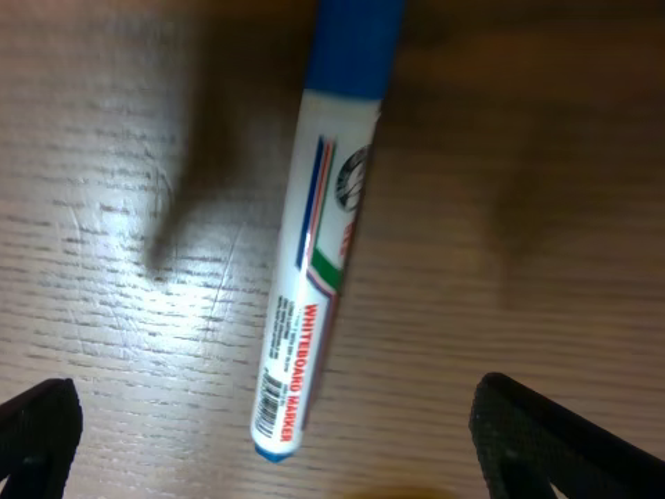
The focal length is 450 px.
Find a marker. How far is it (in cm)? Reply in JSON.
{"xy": [358, 22], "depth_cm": 7.6}
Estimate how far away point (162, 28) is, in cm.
9.0
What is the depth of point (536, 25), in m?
0.084
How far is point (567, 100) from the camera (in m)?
0.090
